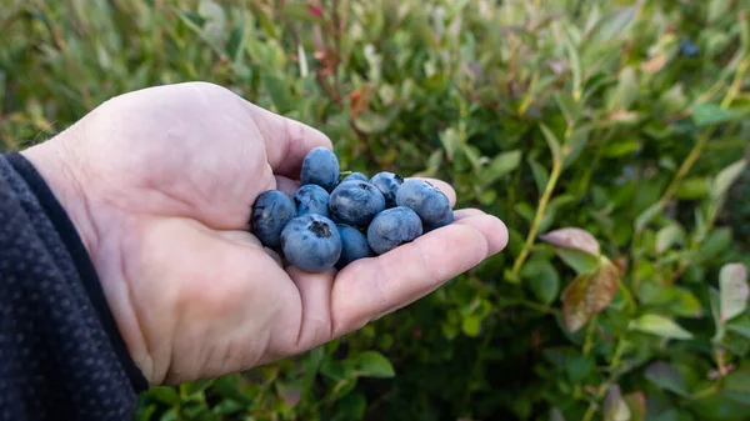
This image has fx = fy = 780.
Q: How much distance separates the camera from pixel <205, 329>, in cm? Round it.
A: 20 centimetres
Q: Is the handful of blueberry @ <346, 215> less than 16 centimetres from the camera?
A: No
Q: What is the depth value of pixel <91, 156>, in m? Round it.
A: 0.20 metres
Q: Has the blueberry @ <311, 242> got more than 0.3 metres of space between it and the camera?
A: No
